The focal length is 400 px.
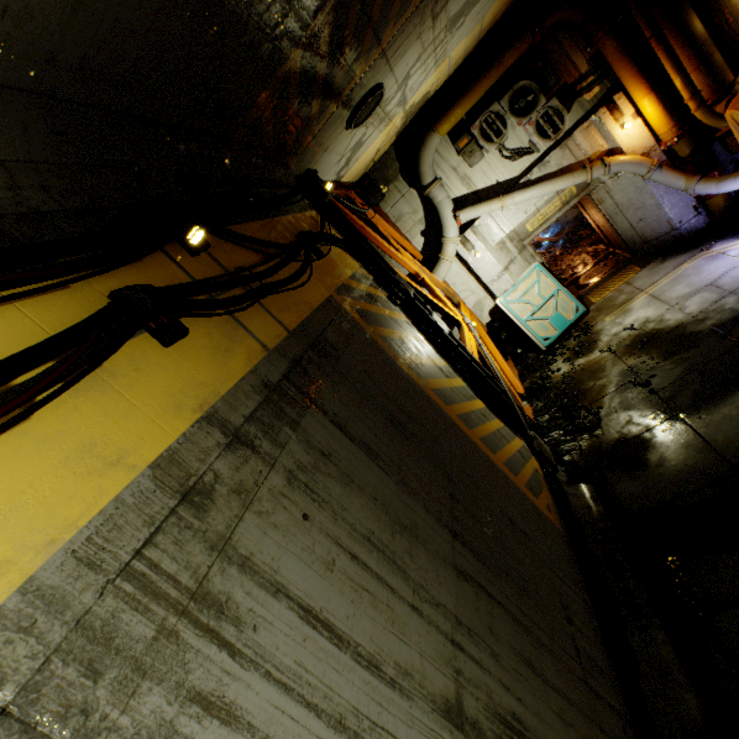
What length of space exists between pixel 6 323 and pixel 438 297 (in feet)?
29.3

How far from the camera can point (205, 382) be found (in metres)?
2.29

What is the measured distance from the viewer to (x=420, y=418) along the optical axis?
422 centimetres

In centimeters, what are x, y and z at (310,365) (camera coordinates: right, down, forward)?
(-48, -4, 325)

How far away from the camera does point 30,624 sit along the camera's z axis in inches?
46.9

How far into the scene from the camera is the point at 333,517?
7.77 feet

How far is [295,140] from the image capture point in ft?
17.5

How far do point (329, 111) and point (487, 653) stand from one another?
6293 mm

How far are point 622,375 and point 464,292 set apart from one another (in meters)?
5.26

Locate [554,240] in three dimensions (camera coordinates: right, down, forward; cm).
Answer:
(842, -588, 1783)

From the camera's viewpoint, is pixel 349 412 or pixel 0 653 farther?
pixel 349 412

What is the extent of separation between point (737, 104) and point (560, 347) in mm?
6041

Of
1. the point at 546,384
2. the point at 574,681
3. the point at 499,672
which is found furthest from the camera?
the point at 546,384

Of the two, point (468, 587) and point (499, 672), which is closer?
point (499, 672)

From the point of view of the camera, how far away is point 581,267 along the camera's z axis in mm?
13485

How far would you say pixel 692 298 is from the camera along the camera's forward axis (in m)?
8.35

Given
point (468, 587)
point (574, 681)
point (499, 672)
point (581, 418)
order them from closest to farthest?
point (499, 672) → point (468, 587) → point (574, 681) → point (581, 418)

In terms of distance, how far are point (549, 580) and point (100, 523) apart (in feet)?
13.7

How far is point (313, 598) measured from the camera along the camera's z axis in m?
1.93

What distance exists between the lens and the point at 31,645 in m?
1.17

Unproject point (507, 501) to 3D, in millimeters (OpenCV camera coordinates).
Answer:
(1601, 1525, 4570)

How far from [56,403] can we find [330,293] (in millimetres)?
3178

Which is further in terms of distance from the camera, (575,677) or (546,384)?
(546,384)
